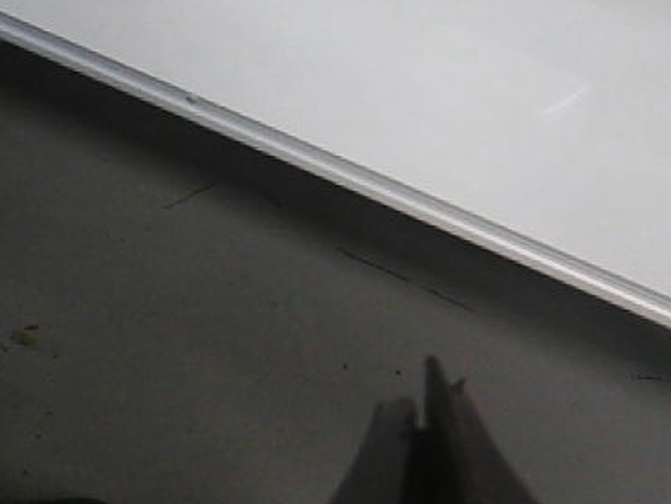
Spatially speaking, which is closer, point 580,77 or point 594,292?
point 580,77

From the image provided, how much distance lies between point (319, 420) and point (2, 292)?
46.1cm

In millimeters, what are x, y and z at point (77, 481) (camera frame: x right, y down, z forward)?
(-311, 278, 1149)

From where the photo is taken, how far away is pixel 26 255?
127.2 centimetres

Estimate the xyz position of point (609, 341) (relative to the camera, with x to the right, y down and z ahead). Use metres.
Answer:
(0.357, 0.118, 1.159)

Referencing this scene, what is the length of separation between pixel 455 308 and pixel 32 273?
57.0 cm

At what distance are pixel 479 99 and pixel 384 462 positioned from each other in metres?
0.373

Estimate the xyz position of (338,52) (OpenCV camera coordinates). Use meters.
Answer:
(0.001, -0.104, 0.468)

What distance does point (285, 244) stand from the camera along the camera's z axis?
1.245 m

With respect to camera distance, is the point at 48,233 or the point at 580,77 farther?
the point at 48,233

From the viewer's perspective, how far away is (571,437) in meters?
1.122

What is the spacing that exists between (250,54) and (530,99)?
15.7cm

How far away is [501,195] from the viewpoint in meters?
0.478

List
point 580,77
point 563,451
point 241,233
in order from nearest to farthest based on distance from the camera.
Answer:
point 580,77 < point 563,451 < point 241,233

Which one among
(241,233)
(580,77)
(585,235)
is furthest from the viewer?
(241,233)

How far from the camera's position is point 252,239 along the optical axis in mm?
1251

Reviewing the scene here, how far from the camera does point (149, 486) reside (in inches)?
44.94

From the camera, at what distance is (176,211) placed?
127.4 cm

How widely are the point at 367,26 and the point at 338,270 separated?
2.580 ft

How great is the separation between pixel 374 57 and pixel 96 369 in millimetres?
849

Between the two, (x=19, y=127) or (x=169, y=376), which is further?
(x=19, y=127)

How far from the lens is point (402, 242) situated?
122.8 centimetres

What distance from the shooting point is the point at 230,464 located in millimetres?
1145
